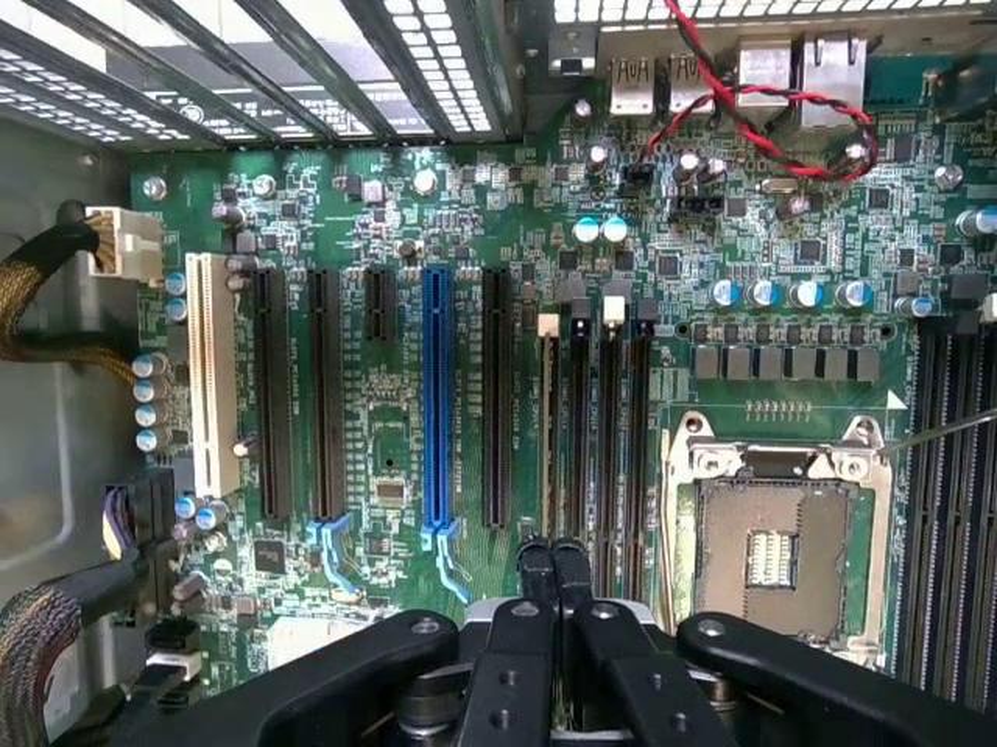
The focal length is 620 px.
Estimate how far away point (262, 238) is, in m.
0.219
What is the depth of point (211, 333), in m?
0.210
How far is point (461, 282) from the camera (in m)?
0.214
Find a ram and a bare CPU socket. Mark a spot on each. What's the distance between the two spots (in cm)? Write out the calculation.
Ram: pixel (549, 438), depth ≈ 21.4 cm
Bare CPU socket: pixel (775, 551), depth ≈ 21.1 cm
Gap in the image plane ≈ 8.8 cm
Depth gap = 21.4 − 21.1 = 0.3 cm
Straight-line distance = √(gap in the image plane² + depth gap²) = √(8.8² + 0.3²) = 8.8 cm
